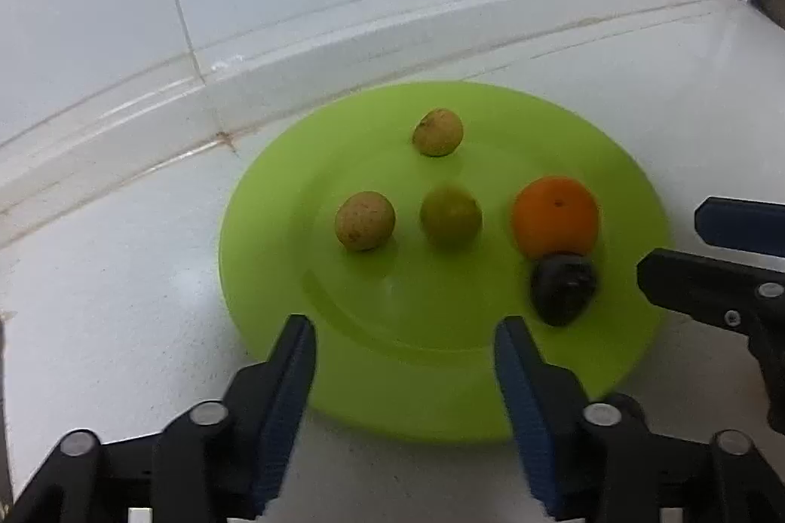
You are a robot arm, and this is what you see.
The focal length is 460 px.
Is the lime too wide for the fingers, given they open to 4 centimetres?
nope
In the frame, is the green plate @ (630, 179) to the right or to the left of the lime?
right
